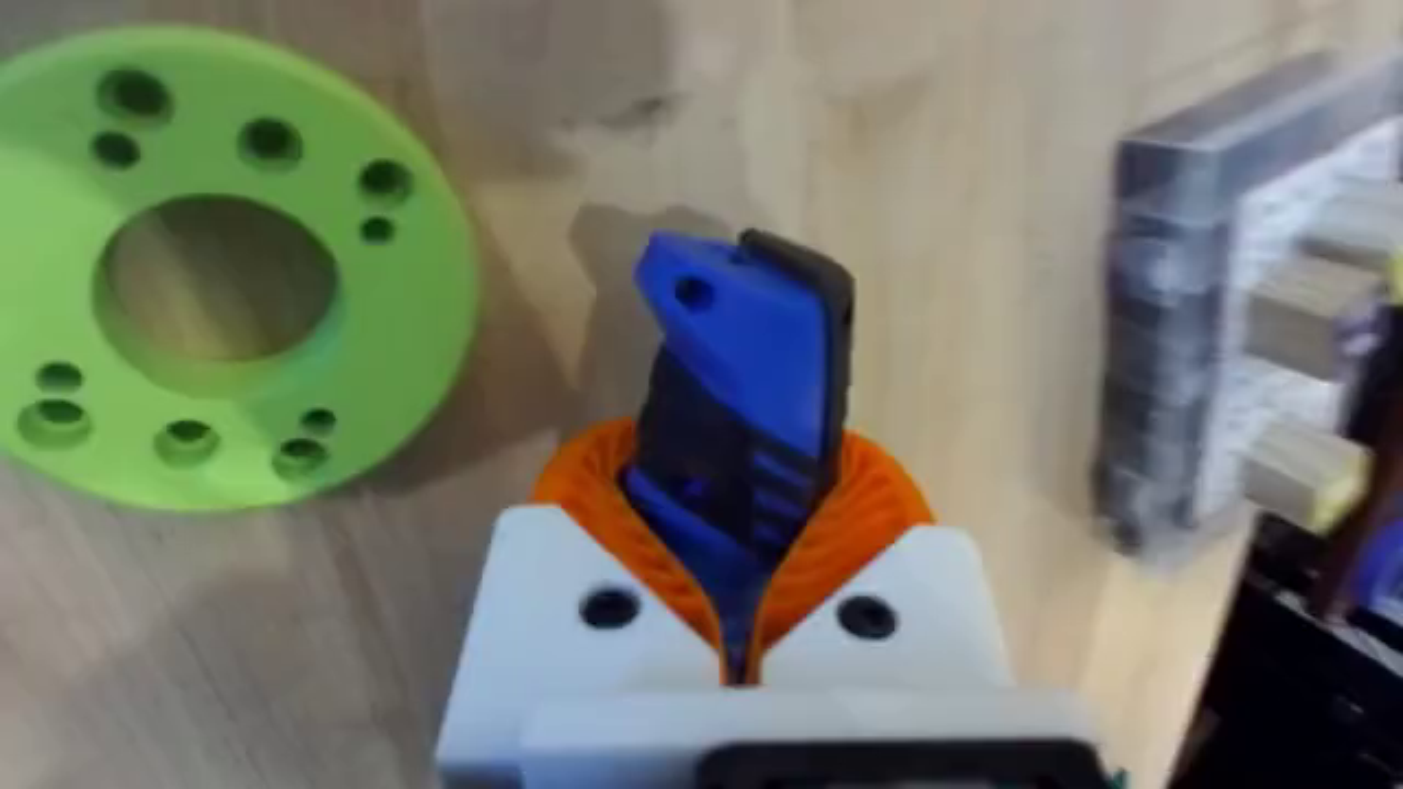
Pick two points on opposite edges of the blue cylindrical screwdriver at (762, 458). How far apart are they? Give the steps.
Real size ~ 4.1 cm
Edge pixels: (634, 448), (838, 465)
Size in the image = sqrt((838 - 634)**2 + (465 - 448)**2) = 205 px
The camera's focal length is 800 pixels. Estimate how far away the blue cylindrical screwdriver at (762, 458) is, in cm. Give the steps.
Distance from the camera = focal length * real size / size in the image = 800 * 4.1 / 205 = 16.0 cm
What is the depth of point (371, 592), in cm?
20.4
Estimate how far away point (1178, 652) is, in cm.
52.7
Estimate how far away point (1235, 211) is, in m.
0.260
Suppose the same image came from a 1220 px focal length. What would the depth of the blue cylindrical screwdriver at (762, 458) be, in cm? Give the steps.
Distance from the camera = focal length * real size / size in the image = 1220 * 4.1 / 205 = 24.4 cm
